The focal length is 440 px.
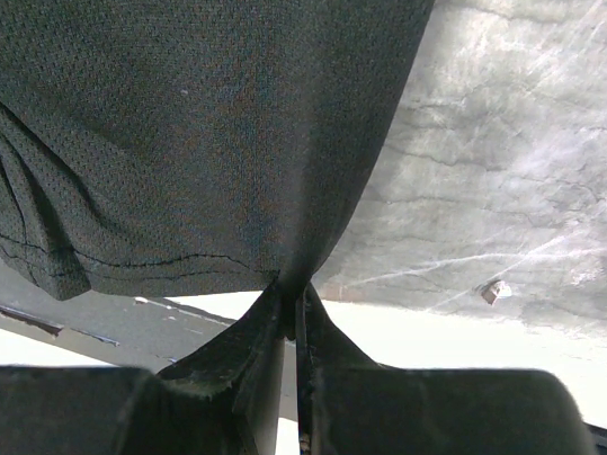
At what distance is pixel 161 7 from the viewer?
3.11 inches

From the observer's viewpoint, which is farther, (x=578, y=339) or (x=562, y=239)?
(x=578, y=339)

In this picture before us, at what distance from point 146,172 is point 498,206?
3.29 inches

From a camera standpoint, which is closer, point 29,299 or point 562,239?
point 562,239

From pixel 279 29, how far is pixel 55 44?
0.047 meters

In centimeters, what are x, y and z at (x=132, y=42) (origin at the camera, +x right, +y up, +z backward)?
(-3.3, 3.6, -8.6)

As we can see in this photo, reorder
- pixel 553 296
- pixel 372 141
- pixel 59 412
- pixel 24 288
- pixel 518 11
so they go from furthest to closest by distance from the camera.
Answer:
pixel 24 288 > pixel 553 296 > pixel 372 141 > pixel 518 11 > pixel 59 412

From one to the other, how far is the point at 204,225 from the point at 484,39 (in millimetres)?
83

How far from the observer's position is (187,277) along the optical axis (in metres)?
0.143

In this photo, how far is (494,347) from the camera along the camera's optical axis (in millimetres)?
144

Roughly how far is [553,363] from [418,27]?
12.1 cm

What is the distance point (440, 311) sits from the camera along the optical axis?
0.136m

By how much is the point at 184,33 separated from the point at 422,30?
1.68 inches

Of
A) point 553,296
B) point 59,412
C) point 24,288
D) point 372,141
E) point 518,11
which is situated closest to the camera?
point 59,412

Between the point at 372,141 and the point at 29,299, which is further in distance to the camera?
the point at 29,299

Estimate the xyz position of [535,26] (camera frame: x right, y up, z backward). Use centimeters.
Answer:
(3.5, 3.0, -6.6)

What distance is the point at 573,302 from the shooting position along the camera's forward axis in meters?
0.114

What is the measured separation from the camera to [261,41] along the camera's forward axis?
0.080 metres

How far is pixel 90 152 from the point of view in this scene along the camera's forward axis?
4.26 inches

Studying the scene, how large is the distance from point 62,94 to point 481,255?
10.4cm

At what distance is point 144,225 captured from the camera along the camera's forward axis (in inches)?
4.95

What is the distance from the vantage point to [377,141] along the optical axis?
0.090m

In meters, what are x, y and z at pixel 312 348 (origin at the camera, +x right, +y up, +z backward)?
(0.002, -0.024, -0.088)
